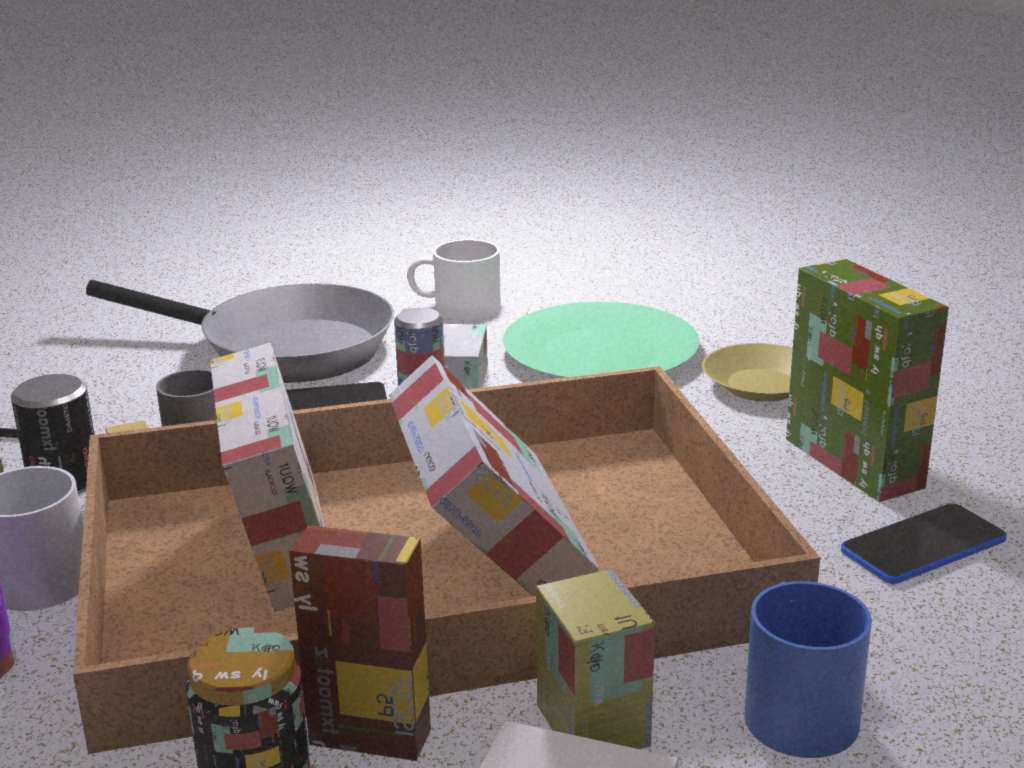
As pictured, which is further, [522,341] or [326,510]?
[522,341]

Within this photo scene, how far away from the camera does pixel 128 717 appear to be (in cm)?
104.2

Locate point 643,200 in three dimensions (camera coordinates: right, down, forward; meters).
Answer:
(0.218, -0.304, 2.269)

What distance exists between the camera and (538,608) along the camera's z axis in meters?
1.04

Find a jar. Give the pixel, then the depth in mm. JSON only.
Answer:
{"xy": [247, 702], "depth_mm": 922}

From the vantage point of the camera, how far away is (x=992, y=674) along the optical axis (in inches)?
43.90

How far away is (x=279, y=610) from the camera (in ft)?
3.96

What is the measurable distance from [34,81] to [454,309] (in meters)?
1.80

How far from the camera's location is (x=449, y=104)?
2.89 metres

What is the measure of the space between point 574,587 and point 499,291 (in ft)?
2.77

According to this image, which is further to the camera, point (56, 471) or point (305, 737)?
point (56, 471)

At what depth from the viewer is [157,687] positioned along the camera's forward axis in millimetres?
1037

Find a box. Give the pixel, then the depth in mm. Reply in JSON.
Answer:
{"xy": [595, 660], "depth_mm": 988}

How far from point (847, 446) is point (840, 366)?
84 millimetres

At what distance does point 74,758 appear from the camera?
1.04 meters

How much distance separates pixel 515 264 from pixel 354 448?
0.64 meters

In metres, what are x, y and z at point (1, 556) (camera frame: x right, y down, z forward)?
(-0.447, 0.151, 1.199)

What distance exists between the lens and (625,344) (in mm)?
1723

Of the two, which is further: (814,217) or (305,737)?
(814,217)
